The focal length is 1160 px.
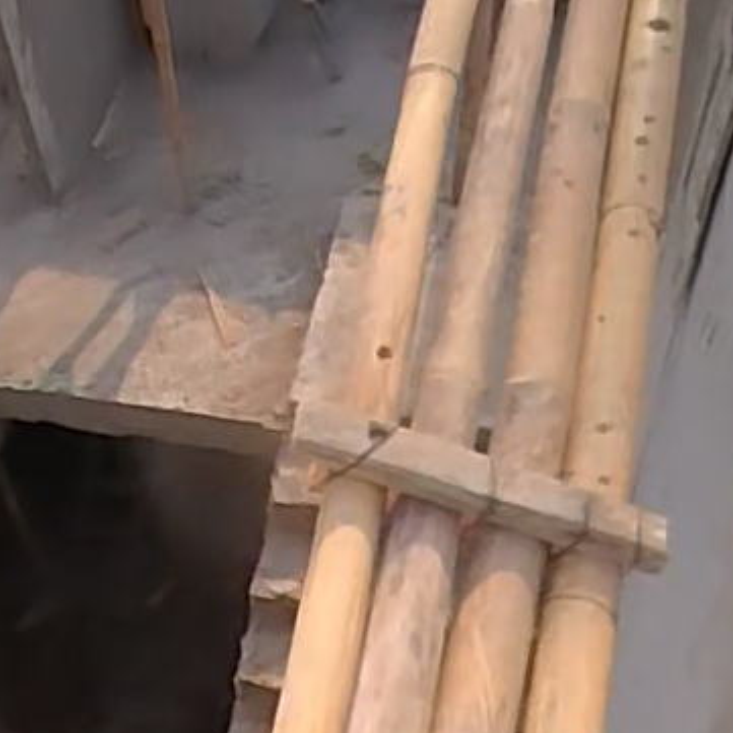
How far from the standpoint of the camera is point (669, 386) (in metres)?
2.214

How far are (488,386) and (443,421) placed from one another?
7.4cm

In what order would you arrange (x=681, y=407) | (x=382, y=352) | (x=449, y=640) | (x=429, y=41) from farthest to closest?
(x=681, y=407) > (x=429, y=41) > (x=382, y=352) > (x=449, y=640)

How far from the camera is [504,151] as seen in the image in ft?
4.941

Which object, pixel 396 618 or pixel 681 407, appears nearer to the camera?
pixel 396 618

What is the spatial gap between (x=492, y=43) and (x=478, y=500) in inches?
28.03

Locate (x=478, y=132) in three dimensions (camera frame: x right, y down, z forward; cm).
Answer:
(14.3, -30.1, 151.1)

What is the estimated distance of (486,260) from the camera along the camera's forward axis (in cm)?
141.7

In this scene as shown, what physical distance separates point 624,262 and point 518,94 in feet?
0.970

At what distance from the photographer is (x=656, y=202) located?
148.3 centimetres

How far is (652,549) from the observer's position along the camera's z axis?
1.189 m

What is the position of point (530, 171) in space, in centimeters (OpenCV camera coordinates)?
(20.7, -24.6, 148.4)

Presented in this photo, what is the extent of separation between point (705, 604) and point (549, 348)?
24.49 inches

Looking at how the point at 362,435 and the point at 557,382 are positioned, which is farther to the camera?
the point at 557,382

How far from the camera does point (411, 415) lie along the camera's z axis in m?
1.256

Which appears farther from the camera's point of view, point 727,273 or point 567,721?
point 727,273

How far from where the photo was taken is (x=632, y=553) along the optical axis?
1.198m

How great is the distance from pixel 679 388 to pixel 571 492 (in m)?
1.048

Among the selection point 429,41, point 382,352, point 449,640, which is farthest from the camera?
point 429,41

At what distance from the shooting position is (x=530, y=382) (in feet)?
4.286

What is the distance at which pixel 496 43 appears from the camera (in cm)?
158.7

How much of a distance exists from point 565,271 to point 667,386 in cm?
86.3

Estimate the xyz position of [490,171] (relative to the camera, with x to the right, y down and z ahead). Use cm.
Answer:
(15.6, -24.8, 149.0)
